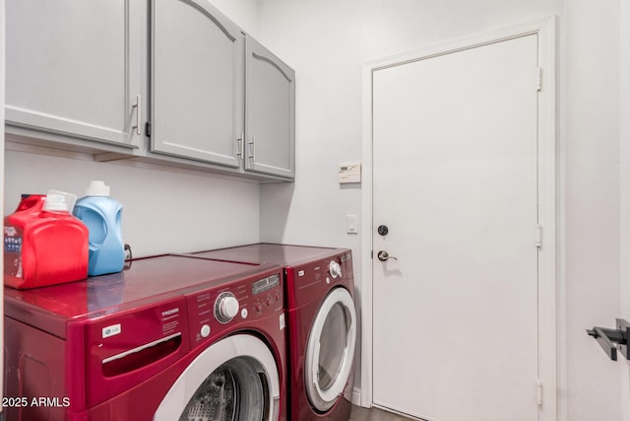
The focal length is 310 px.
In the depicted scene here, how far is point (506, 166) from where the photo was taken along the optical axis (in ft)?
5.23

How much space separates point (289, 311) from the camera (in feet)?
4.15

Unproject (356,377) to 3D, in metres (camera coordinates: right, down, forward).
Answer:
(0.27, 1.08, 2.00)

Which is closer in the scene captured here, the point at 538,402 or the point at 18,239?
the point at 18,239

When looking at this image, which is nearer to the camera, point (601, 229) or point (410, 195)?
point (601, 229)

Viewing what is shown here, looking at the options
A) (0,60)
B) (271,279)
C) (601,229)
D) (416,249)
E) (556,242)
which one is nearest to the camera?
(0,60)

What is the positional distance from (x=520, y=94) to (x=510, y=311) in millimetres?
1114

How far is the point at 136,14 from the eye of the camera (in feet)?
3.82

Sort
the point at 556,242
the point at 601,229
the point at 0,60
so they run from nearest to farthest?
the point at 0,60, the point at 601,229, the point at 556,242

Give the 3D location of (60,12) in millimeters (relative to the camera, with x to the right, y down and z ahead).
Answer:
(-796, -619, 960)

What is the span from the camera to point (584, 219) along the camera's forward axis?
1083 mm

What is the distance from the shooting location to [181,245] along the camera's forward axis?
1.74 metres

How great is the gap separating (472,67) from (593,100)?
84cm

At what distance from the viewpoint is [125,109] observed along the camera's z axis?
3.76 feet

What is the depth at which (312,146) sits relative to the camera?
2152mm

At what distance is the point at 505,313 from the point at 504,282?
0.52ft

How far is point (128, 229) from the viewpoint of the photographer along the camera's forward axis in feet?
4.85

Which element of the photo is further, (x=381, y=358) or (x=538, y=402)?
(x=381, y=358)

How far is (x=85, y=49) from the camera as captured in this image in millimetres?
1021

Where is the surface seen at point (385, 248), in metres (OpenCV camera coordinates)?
(0.44, 0.24, 1.92)

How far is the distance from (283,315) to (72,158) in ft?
3.57

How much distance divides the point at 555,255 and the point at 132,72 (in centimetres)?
203

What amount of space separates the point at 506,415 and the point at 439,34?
2111 mm
